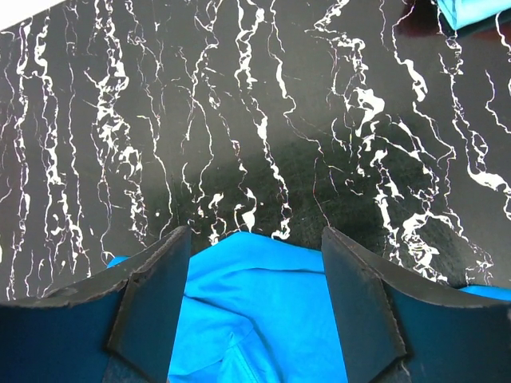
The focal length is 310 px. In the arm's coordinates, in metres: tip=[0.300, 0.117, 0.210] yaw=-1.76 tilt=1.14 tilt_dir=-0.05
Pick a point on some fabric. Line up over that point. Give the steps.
Fabric: pixel (460, 12)
Spot straight below the gripper: (311, 255)
Error right in the image ≈ 0.169 m
Error up in the image ≈ 0.243 m
Image right, in the arm's axes = (cos(yaw), sin(yaw)) = (cos(-1.76), sin(-1.76)) = (-0.188, -0.982)
Image up, in the arm's axes = (-sin(yaw), cos(yaw)) = (0.982, -0.188)
Move = error right × image right + error up × image up = 0.169 × (-0.188, -0.982) + 0.243 × (0.982, -0.188) = (0.207, -0.212) m
Target = tip + move = (0.300, 0.117) + (0.207, -0.212) = (0.507, -0.095) m
Distance to move = √(0.207² + (-0.212)²) = 0.296 m
Lined up before the move (within 0.02 m)? 0.296 ≥ 0.02, so no
